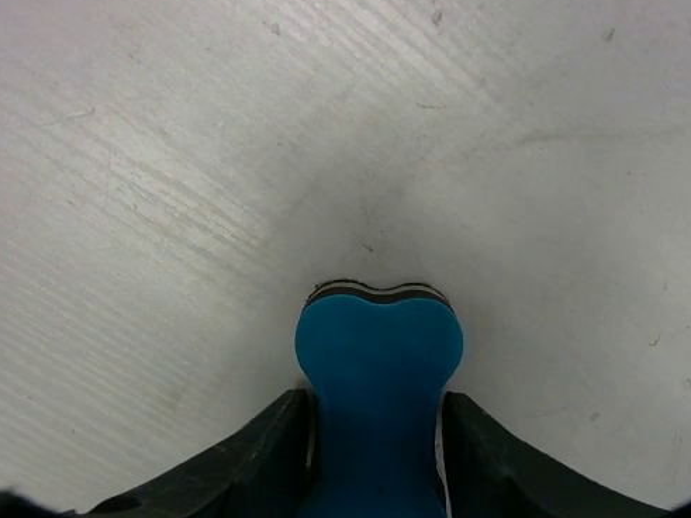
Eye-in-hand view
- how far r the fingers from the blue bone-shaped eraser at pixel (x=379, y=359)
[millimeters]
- roughly 24 mm
